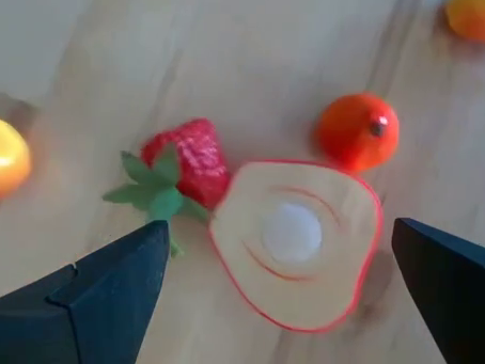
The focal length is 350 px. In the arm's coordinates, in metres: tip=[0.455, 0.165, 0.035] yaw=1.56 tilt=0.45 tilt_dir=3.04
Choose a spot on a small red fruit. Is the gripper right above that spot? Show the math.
Small red fruit: pixel (358, 128)
Spot straight below the gripper: (285, 229)
Offset right in the image ≈ 0.027 m
Offset up in the image ≈ 0.035 m
Image right, in the arm's axes = (cos(yaw), sin(yaw)) = (cos(1.56), sin(1.56)) = (0.011, 1.000)
Image up, in the arm's axes = (-sin(yaw), cos(yaw)) = (-1.000, 0.011)
Move = offset right · image right + offset up · image up = 0.027 · (0.011, 1.000) + 0.035 · (-1.000, 0.011) = (-0.035, 0.027) m
New position = tip + move = (0.455, 0.165) + (-0.035, 0.027) = (0.420, 0.192) m
Length of the move = √((-0.035)² + 0.027²) = 0.044 m
Lined up (within 0.02 m)? 0.044 ≥ 0.02, so no
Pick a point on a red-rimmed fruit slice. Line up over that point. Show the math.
Red-rimmed fruit slice: pixel (296, 223)
Spot straight below the gripper: (285, 229)
Offset right in the image ≈ 0.004 m
Offset up in the image ≈ 0.002 m
Image right, in the arm's axes = (cos(yaw), sin(yaw)) = (cos(1.56), sin(1.56)) = (0.011, 1.000)
Image up, in the arm's axes = (-sin(yaw), cos(yaw)) = (-1.000, 0.011)
Move = offset right · image right + offset up · image up = 0.004 · (0.011, 1.000) + 0.002 · (-1.000, 0.011) = (-0.002, 0.004) m
New position = tip + move = (0.455, 0.165) + (-0.002, 0.004) = (0.453, 0.169) m
Length of the move = √((-0.002)² + 0.004²) = 0.004 m
Lined up before the move (within 0.02 m)? 0.004 < 0.02, so yes
